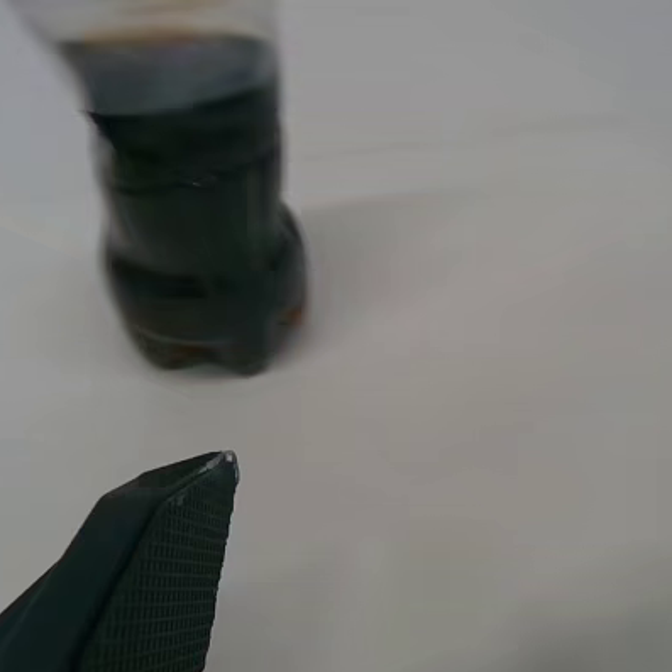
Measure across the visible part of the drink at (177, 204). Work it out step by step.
Actual size ≈ 4.3 cm
Edges: (109, 214), (280, 189)
Apparent size = sqrt((280 - 109)^2 + (214 - 189)^2) = 173 px
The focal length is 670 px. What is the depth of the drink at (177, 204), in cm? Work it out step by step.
Distance from the camera = focal length * actual size / apparent size = 670 * 4.3 / 173 = 16.7 cm
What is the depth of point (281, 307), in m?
0.20
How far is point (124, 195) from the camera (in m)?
0.16
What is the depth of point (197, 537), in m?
0.09
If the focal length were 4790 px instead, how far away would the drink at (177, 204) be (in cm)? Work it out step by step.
Distance from the camera = focal length * actual size / apparent size = 4790 * 4.3 / 173 = 119.1 cm
